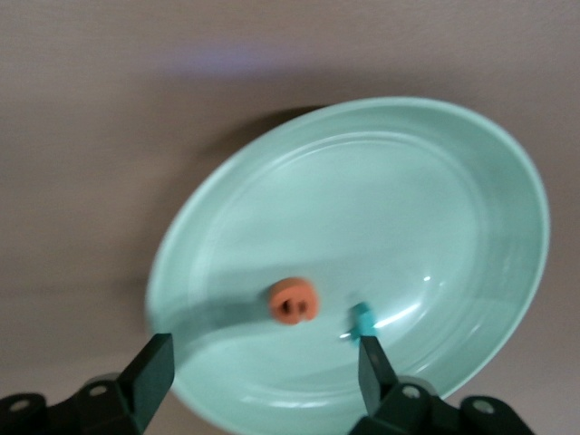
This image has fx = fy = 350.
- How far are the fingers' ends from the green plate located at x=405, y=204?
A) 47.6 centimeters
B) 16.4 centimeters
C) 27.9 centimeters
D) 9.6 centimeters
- D
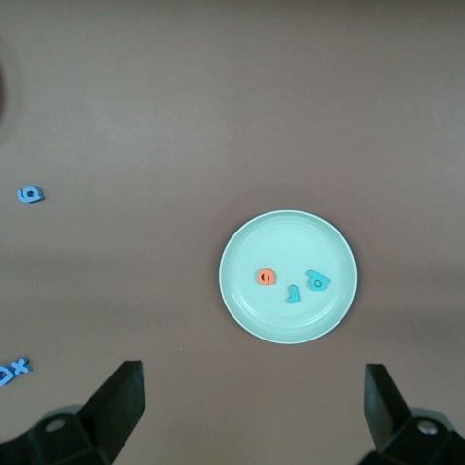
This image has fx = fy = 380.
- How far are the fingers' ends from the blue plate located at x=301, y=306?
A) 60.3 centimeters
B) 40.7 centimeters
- B
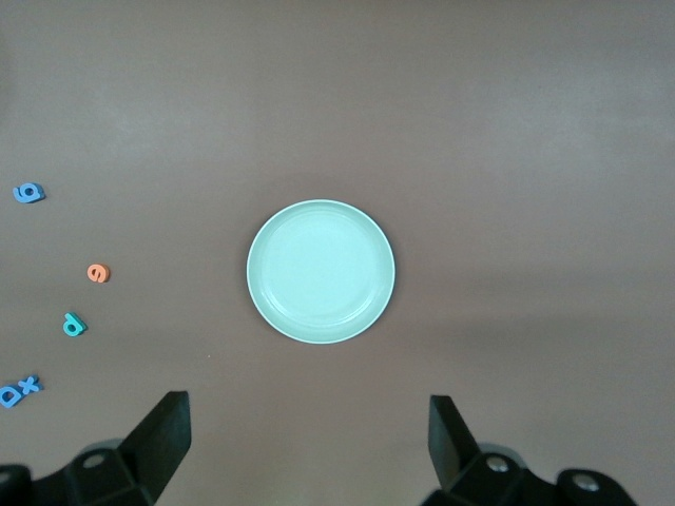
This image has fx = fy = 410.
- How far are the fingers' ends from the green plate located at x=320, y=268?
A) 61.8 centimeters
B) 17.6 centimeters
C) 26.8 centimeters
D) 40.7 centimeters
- D
